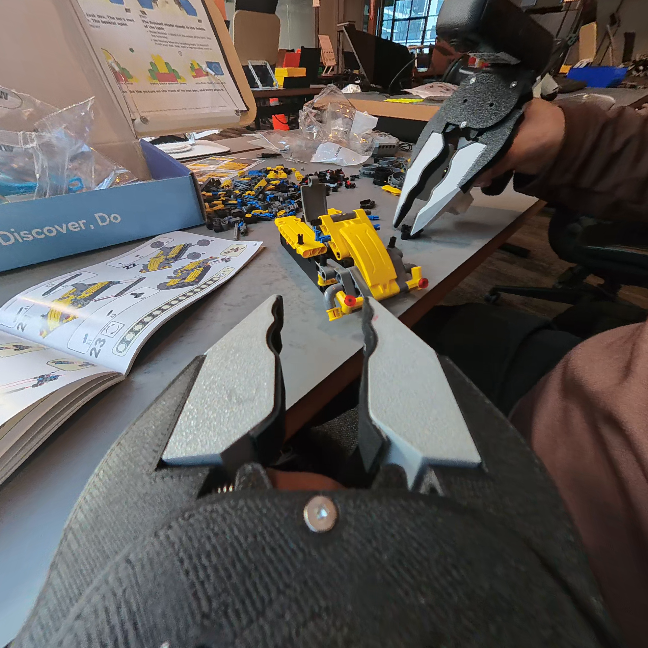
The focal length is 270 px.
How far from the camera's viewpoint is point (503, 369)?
29.3cm

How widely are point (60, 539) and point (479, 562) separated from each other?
156 millimetres

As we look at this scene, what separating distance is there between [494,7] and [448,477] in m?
0.31

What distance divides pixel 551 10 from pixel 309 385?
7.33 m

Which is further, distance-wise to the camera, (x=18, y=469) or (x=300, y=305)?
(x=300, y=305)

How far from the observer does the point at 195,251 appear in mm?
284

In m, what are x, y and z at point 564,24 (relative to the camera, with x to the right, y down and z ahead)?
(3.605, -4.489, 4.070)

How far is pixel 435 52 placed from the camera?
3.09 m

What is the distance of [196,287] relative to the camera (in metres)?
0.23

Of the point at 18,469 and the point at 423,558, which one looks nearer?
the point at 423,558

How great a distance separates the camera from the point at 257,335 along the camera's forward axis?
0.332 feet

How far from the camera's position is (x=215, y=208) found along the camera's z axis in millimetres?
362

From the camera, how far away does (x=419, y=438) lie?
0.07 m

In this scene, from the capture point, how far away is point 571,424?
16.2 centimetres

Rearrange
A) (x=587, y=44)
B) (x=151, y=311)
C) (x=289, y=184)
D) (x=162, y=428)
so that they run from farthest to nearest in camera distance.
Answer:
(x=587, y=44)
(x=289, y=184)
(x=151, y=311)
(x=162, y=428)

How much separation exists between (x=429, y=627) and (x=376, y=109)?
3.145 feet

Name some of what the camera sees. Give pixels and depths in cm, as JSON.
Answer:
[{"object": "blue box", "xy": [98, 217], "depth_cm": 26.8}, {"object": "open instruction booklet", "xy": [105, 298], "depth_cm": 20.7}]

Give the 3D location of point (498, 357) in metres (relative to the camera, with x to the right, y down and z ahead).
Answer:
(0.196, 0.038, 0.305)
